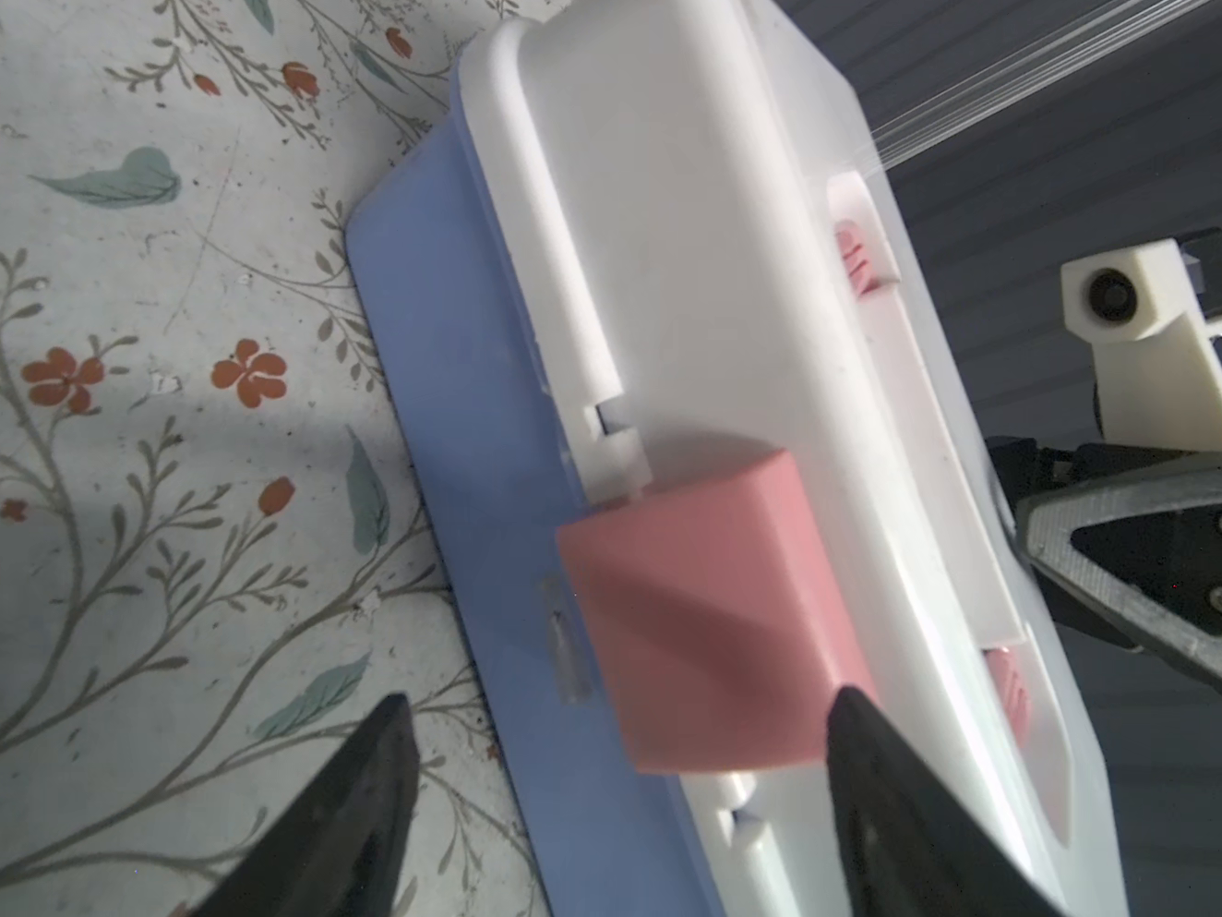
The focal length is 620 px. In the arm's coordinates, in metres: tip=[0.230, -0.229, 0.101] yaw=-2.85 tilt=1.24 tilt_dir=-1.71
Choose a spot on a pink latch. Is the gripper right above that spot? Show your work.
Pink latch: at (691, 614)
Spot straight below the gripper: (312, 759)
Gap right in the picture: about 0.017 m
Gap up in the picture: about 0.018 m
Picture right, in the arm's axes = (cos(yaw), sin(yaw)) = (cos(-2.85), sin(-2.85)) = (-0.958, -0.287)
Picture up, in the arm's axes = (-sin(yaw), cos(yaw)) = (0.287, -0.958)
Move = gap right * picture right + gap up * picture up = 0.017 * (-0.958, -0.287) + 0.018 * (0.287, -0.958) = (-0.011, -0.022) m
New position = tip + move = (0.230, -0.229) + (-0.011, -0.022) = (0.219, -0.251) m
Length of the move = sqrt((-0.011)^2 + (-0.022)^2) = 0.025 m
Lined up (within 0.02 m)? 0.025 >= 0.02, so no
